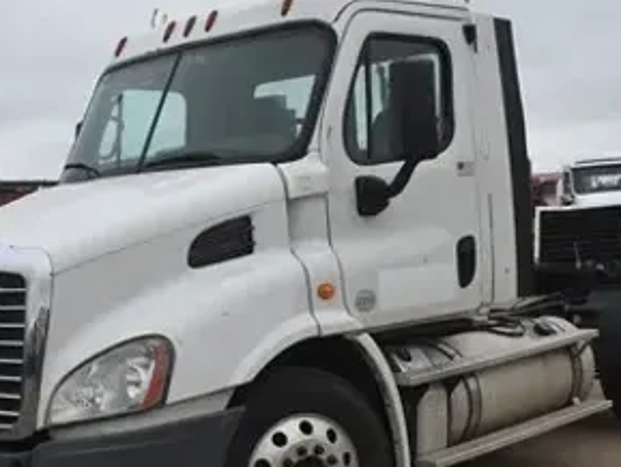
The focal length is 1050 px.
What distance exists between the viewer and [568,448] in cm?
673

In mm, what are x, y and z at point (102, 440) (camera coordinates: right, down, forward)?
(-793, 787, 4007)

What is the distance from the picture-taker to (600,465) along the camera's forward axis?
6.25m

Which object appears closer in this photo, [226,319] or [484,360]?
[226,319]

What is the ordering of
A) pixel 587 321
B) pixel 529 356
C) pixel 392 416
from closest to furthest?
pixel 392 416, pixel 529 356, pixel 587 321

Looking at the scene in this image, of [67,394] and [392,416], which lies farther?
[392,416]

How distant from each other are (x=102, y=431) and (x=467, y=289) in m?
2.31

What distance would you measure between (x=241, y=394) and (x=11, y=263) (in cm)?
105

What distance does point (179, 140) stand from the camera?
17.0 ft

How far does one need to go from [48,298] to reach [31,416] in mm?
461

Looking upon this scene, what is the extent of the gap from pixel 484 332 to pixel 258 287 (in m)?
1.87

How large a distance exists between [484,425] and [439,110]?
1657 mm

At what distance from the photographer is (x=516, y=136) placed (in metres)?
5.98

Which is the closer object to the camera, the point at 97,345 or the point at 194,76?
the point at 97,345

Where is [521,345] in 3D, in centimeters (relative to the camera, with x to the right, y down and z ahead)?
(117, 62, 577)

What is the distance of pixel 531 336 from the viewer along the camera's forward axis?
599cm

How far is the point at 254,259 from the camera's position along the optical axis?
14.8ft

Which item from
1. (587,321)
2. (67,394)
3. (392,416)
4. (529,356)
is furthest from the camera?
(587,321)

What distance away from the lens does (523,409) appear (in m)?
5.77

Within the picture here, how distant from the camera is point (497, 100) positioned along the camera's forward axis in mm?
5884

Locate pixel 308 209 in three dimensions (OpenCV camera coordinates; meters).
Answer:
(-0.01, -0.11, 4.76)

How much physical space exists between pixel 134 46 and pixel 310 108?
4.90ft

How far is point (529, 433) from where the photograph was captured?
564 centimetres
